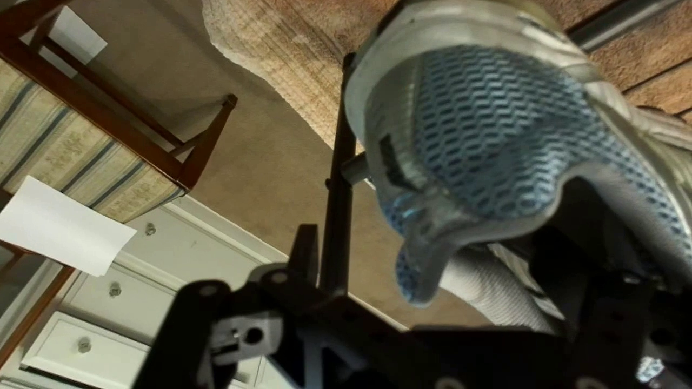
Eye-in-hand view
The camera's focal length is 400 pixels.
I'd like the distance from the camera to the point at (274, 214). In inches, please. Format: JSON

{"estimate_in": 65.7}

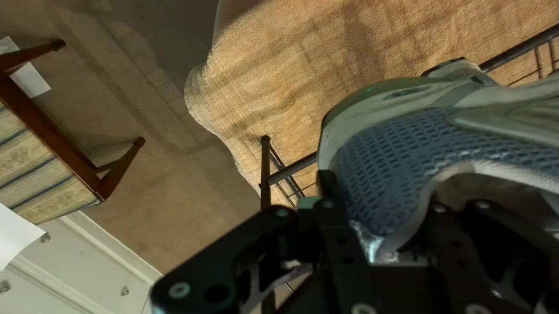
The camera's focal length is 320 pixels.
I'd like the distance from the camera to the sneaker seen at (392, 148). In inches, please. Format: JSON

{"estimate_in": 5.3}

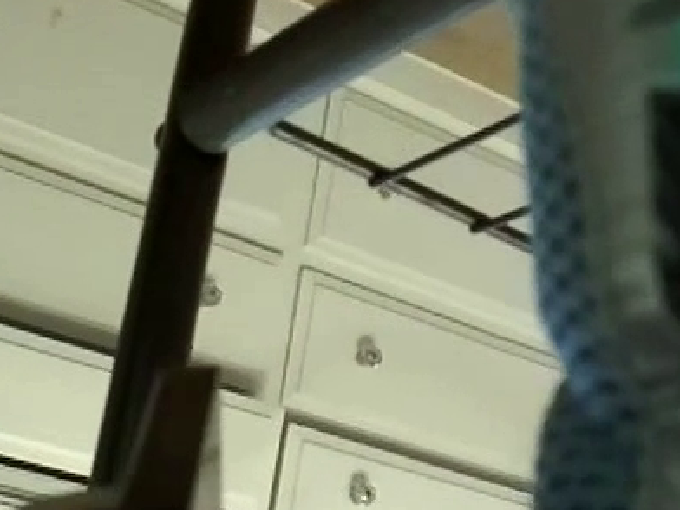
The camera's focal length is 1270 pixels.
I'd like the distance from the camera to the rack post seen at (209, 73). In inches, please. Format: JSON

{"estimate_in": 10.4}

